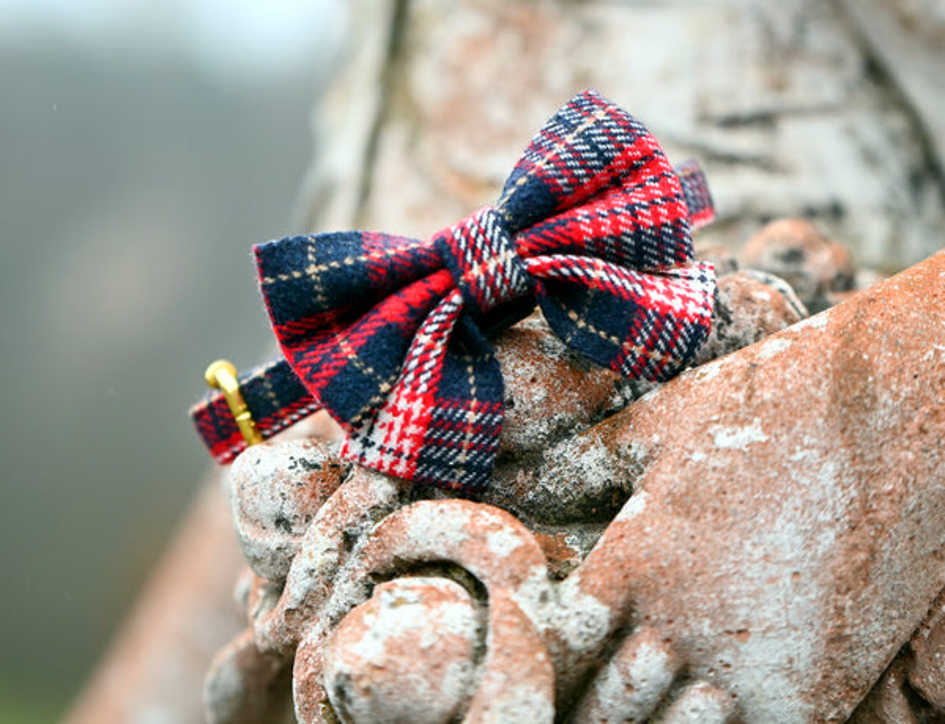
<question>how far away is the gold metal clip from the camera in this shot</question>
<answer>348 millimeters.</answer>
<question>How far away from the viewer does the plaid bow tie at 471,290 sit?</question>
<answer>311 millimeters.</answer>
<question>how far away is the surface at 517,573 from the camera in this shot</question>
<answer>292 millimeters.</answer>
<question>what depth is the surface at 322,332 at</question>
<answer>323 millimeters.</answer>
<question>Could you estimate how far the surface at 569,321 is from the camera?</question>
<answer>316 millimeters.</answer>
